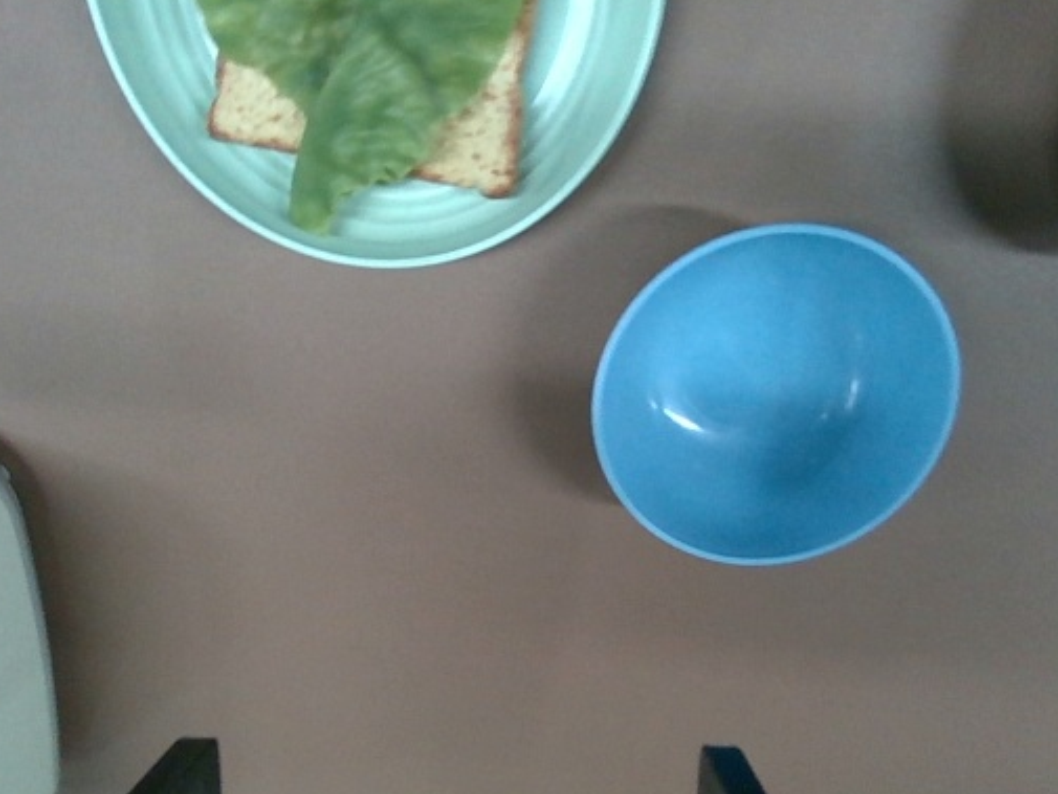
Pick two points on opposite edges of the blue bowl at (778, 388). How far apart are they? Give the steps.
True span ≈ 13.4 cm
Edge pixels: (644, 525), (906, 263)
Span in pixels = √((906 − 644)² + (525 − 263)²) = 371 px
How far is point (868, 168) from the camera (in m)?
0.32
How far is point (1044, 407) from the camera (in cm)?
35.7
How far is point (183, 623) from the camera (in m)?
0.43
